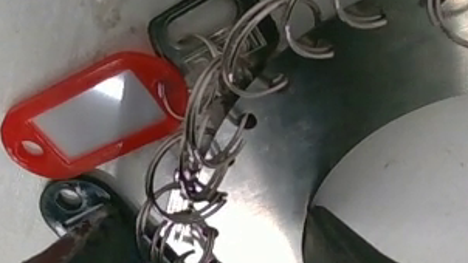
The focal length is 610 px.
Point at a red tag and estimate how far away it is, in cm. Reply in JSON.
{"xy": [115, 105], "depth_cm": 13.6}
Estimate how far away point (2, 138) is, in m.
0.142
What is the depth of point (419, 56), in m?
0.122
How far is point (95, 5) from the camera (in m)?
0.124
